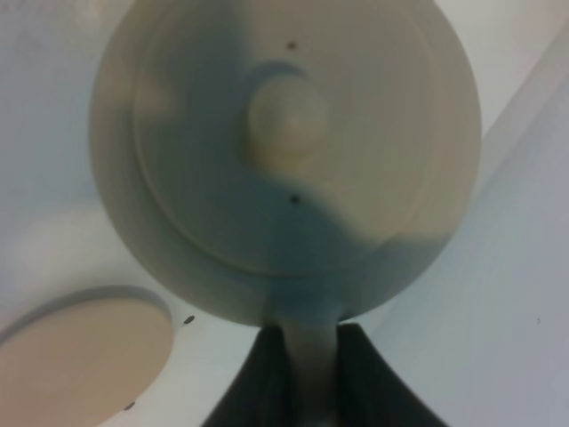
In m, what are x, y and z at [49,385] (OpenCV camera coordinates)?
(-0.123, 0.089, 0.284)

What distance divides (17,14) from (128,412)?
27.9 cm

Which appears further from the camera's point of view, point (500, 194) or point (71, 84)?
point (500, 194)

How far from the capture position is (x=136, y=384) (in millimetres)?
331

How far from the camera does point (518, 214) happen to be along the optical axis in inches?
16.93

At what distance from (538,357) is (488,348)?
0.04m

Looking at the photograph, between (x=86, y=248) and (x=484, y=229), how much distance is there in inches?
12.56

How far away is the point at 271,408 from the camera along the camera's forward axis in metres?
0.08

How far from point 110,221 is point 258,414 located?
0.580 ft

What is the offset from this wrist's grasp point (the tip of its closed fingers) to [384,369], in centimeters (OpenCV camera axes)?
(1.4, -0.3, -2.6)

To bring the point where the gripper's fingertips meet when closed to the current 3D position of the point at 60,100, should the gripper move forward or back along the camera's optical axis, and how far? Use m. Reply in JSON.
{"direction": "forward", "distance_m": 0.079}

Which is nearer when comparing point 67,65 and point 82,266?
point 67,65

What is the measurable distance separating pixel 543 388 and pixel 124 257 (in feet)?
1.06

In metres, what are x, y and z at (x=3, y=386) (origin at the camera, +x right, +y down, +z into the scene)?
(-0.137, 0.083, 0.265)

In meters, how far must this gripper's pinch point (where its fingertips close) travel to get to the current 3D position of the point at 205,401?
0.34

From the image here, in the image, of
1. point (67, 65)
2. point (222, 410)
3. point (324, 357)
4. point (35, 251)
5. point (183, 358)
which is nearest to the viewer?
point (222, 410)

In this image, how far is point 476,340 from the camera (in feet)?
1.45

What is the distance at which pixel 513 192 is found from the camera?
43.3 centimetres

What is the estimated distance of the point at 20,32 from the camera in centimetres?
17.7

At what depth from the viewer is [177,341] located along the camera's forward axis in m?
0.34

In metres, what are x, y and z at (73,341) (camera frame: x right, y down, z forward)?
(-0.108, 0.064, 0.276)

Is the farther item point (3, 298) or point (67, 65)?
point (3, 298)

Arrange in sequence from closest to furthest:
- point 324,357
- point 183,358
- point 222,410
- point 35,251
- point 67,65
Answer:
point 222,410 < point 324,357 < point 67,65 < point 35,251 < point 183,358

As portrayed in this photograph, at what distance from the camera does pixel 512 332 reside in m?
0.43

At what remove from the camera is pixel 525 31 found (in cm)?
36.9

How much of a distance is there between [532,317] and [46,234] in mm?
352

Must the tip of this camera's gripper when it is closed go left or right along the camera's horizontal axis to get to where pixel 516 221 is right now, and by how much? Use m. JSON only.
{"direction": "right", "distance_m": 0.179}
